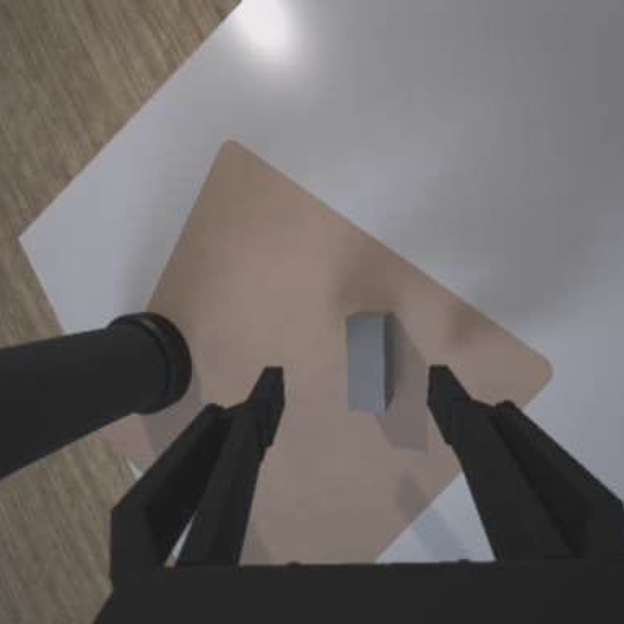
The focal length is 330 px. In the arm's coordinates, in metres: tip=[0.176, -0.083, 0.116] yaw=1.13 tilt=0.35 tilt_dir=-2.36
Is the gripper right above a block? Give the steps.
Block: at (369, 361)
Spot straight below the gripper: (370, 369)
Error right in the image ≈ 0.000 m
Error up in the image ≈ 0.005 m
Image right, in the arm's axes = (cos(yaw), sin(yaw)) = (cos(1.13), sin(1.13)) = (0.427, 0.904)
Image up, in the arm's axes = (-sin(yaw), cos(yaw)) = (-0.904, 0.427)
Move = error right × image right + error up × image up = 0.000 × (0.427, 0.904) + 0.005 × (-0.904, 0.427) = (-0.005, 0.002) m
New position = tip + move = (0.176, -0.083) + (-0.005, 0.002) = (0.171, -0.081) m
Length of the move = √((-0.005)² + 0.002²) = 0.005 m
Lined up (within 0.02 m)? 0.005 < 0.02, so yes
